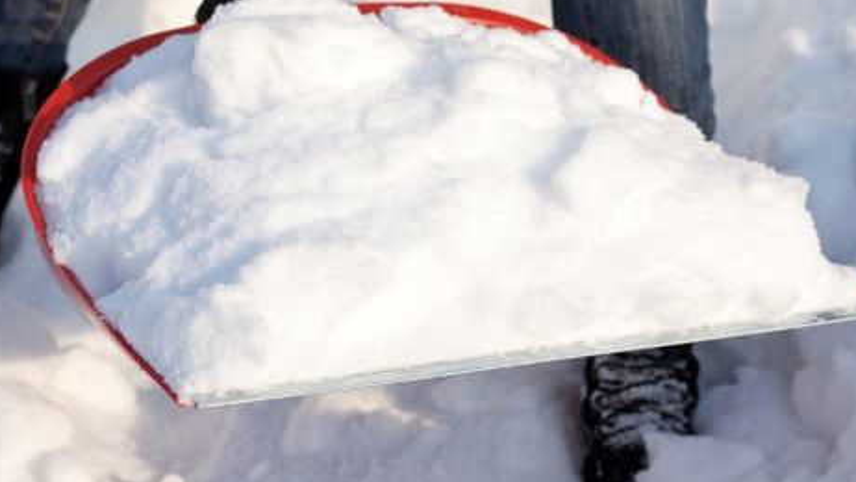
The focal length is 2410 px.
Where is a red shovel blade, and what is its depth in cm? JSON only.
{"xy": [117, 63], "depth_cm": 172.1}
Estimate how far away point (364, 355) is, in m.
1.430
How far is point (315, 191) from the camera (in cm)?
149.9
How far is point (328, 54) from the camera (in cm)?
157.5
